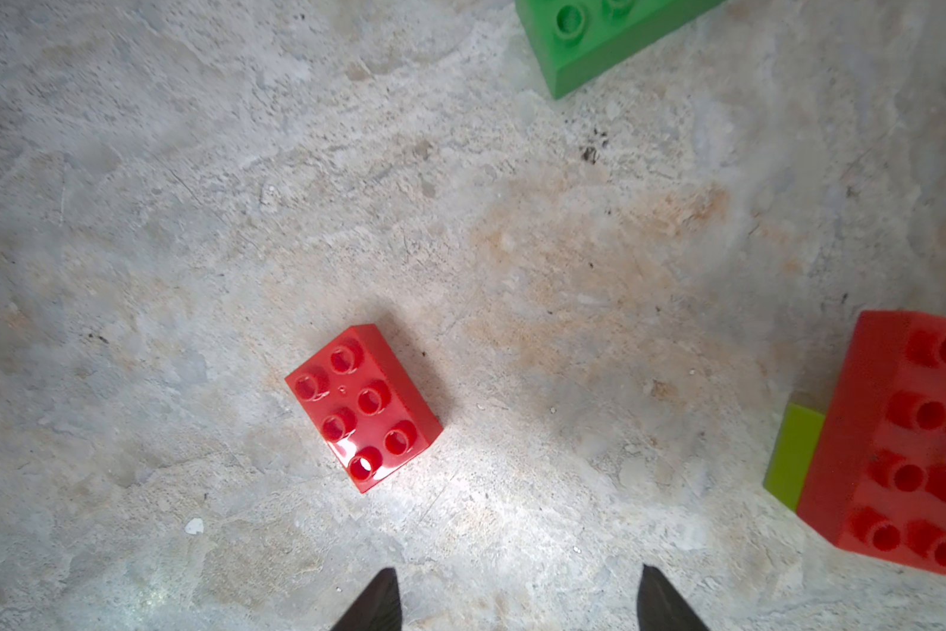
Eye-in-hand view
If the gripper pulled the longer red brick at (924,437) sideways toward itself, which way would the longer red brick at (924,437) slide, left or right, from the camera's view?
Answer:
left
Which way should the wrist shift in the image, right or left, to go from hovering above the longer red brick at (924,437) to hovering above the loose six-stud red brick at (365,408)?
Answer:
left
